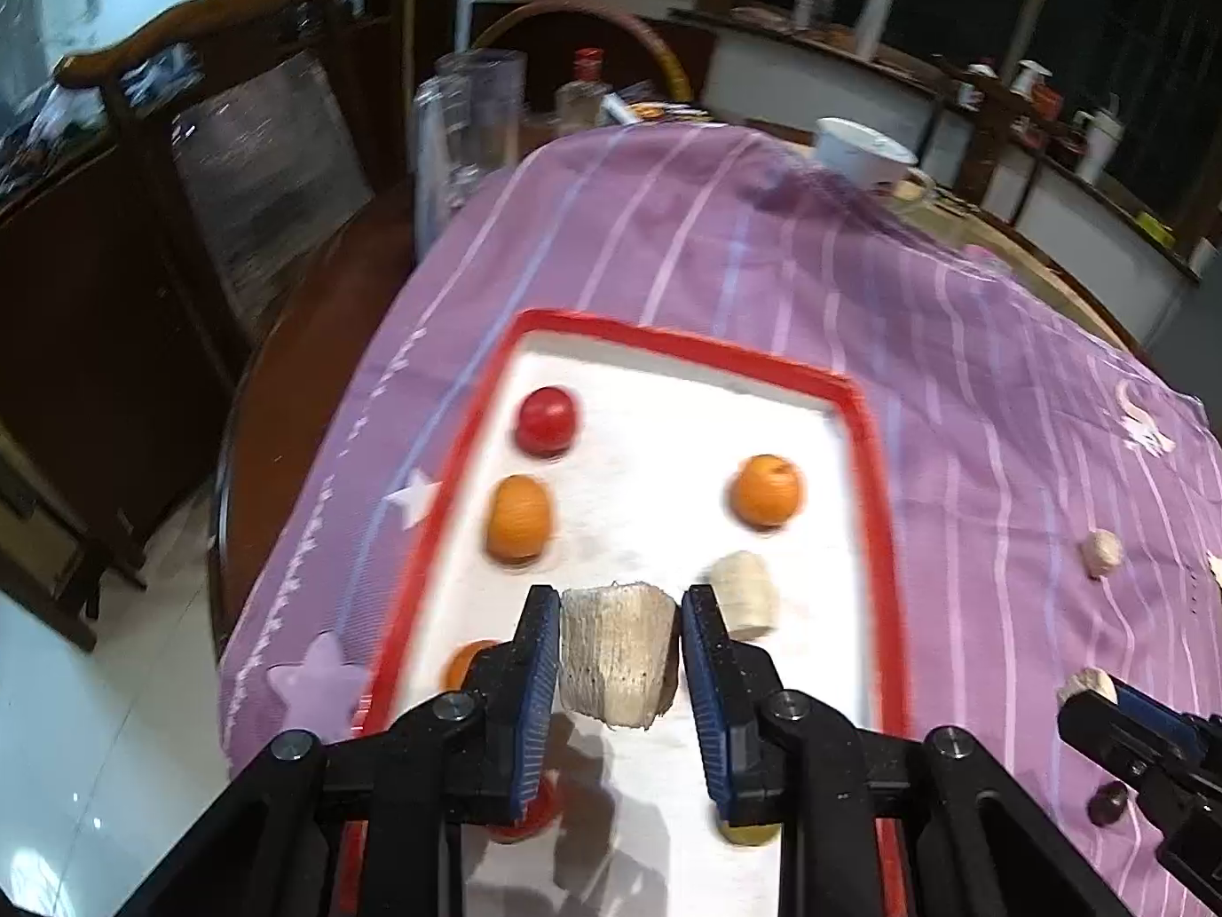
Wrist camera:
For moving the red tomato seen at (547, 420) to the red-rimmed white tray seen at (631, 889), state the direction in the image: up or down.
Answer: Down
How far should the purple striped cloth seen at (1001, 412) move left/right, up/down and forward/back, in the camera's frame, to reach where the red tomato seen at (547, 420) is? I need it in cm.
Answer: 33.7 cm left, 1.9 cm down, 10.2 cm back
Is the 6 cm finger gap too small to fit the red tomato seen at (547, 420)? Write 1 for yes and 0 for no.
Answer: 0
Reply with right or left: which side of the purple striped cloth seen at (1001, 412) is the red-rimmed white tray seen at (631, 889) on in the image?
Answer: Left
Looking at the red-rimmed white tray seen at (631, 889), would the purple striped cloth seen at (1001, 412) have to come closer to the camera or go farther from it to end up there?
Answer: Closer
